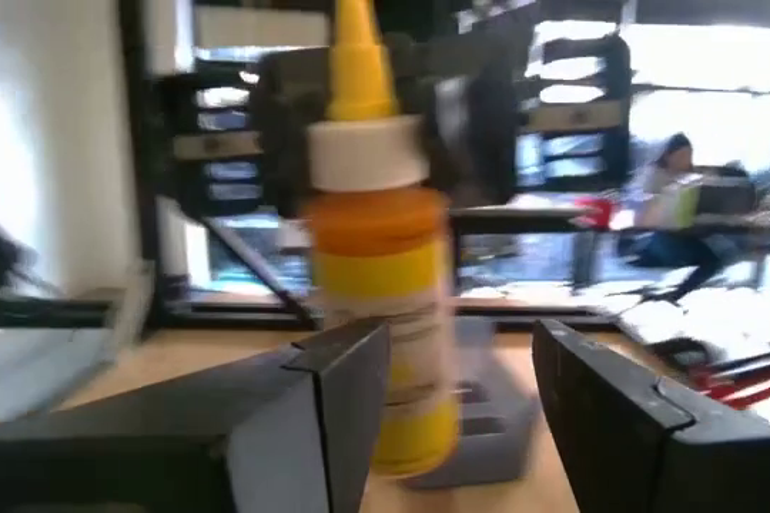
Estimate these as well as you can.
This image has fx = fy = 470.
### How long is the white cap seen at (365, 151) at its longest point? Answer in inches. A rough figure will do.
1 in

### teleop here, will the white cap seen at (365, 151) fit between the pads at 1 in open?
yes

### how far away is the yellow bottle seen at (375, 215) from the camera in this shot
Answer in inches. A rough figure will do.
4 in

